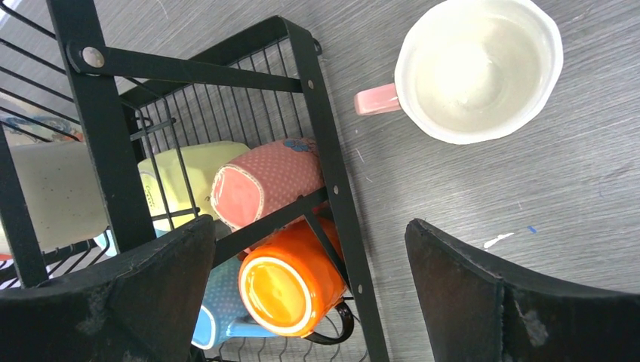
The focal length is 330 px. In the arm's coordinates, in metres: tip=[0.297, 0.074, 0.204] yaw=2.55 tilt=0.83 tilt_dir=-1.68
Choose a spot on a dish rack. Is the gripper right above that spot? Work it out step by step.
Dish rack: pixel (152, 103)
Going straight down, the gripper lands at: (401, 175)
Gap right in the picture ~ -0.340 m
Gap up in the picture ~ 0.081 m
Picture right, in the arm's axes = (cos(yaw), sin(yaw)) = (cos(2.55), sin(2.55)) = (-0.830, 0.558)
Picture up, in the arm's axes = (-sin(yaw), cos(yaw)) = (-0.558, -0.830)
Move = gap right * picture right + gap up * picture up = -0.340 * (-0.830, 0.558) + 0.081 * (-0.558, -0.830) = (0.237, -0.257) m
New position = tip + move = (0.297, 0.074) + (0.237, -0.257) = (0.534, -0.183) m
Distance to move = sqrt(0.237**2 + (-0.257)**2) = 0.350 m
Lined up (within 0.02 m)? 0.350 >= 0.02, so no
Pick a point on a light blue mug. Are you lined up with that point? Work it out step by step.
Light blue mug: pixel (225, 322)
Going straight down, the gripper lands at: (401, 175)
Gap right in the picture ~ -0.127 m
Gap up in the picture ~ -0.127 m
Picture right, in the arm's axes = (cos(yaw), sin(yaw)) = (cos(2.55), sin(2.55)) = (-0.830, 0.558)
Picture up, in the arm's axes = (-sin(yaw), cos(yaw)) = (-0.558, -0.830)
Move = gap right * picture right + gap up * picture up = -0.127 * (-0.830, 0.558) + (-0.127) * (-0.558, -0.830) = (0.176, 0.035) m
New position = tip + move = (0.297, 0.074) + (0.176, 0.035) = (0.473, 0.109) m
Distance to move = sqrt(0.176**2 + 0.035**2) = 0.179 m
Lined up (within 0.02 m)? 0.179 >= 0.02, so no
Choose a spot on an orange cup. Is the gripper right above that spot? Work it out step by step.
Orange cup: pixel (290, 279)
Going straight down, the gripper lands at: (401, 175)
Gap right in the picture ~ -0.063 m
Gap up in the picture ~ -0.076 m
Picture right, in the arm's axes = (cos(yaw), sin(yaw)) = (cos(2.55), sin(2.55)) = (-0.830, 0.558)
Picture up, in the arm's axes = (-sin(yaw), cos(yaw)) = (-0.558, -0.830)
Move = gap right * picture right + gap up * picture up = -0.063 * (-0.830, 0.558) + (-0.076) * (-0.558, -0.830) = (0.095, 0.028) m
New position = tip + move = (0.297, 0.074) + (0.095, 0.028) = (0.392, 0.102) m
Distance to move = sqrt(0.095**2 + 0.028**2) = 0.099 m
Lined up (within 0.02 m)? 0.099 >= 0.02, so no
